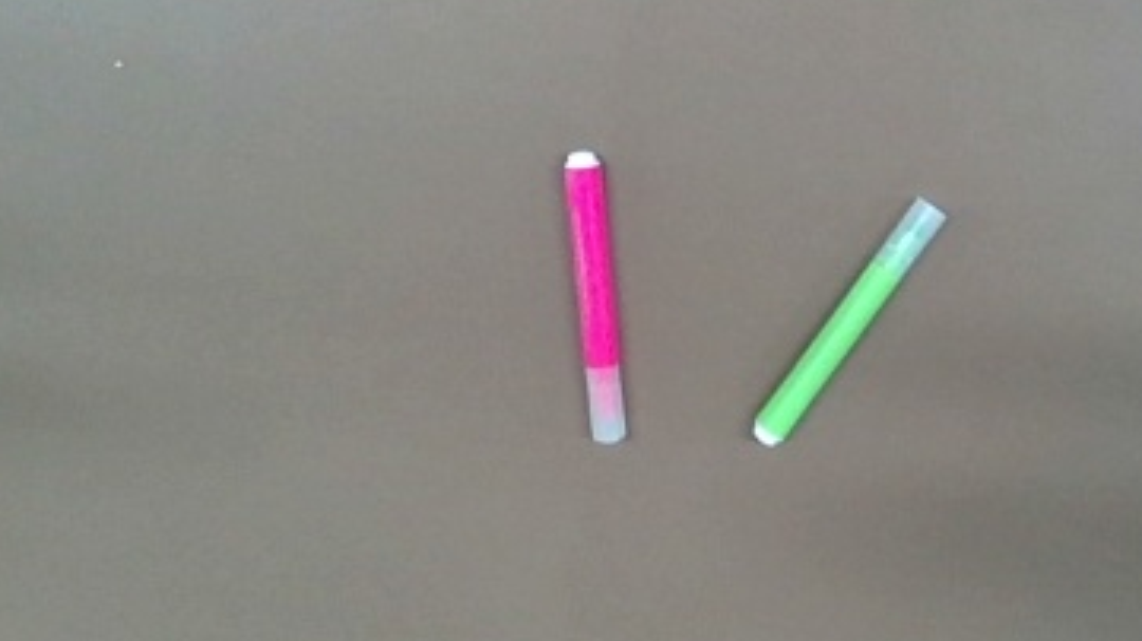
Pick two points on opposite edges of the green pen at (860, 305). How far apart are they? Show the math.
True size: about 13.1 cm
Edge pixels: (762, 439), (933, 207)
Size in pixels = sqrt((933 - 762)^2 + (439 - 207)^2) = 288 px
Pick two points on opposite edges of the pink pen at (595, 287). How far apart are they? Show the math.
True size: about 13.6 cm
Edge pixels: (581, 150), (612, 443)
Size in pixels = sqrt((612 - 581)^2 + (443 - 150)^2) = 295 px
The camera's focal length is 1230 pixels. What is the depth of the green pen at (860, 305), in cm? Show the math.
Depth = focal length * true size / size in pixels = 1230 * 13.1 / 288 = 55.9 cm
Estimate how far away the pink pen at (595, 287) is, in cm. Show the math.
Depth = focal length * true size / size in pixels = 1230 * 13.6 / 295 = 56.7 cm
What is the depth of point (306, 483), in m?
0.58
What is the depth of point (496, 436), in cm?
57.6
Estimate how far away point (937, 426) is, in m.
0.57
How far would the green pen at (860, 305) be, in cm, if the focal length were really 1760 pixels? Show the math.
Depth = focal length * true size / size in pixels = 1760 * 13.1 / 288 = 80.1 cm
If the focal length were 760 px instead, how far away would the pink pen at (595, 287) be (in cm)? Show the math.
Depth = focal length * true size / size in pixels = 760 * 13.6 / 295 = 35.0 cm
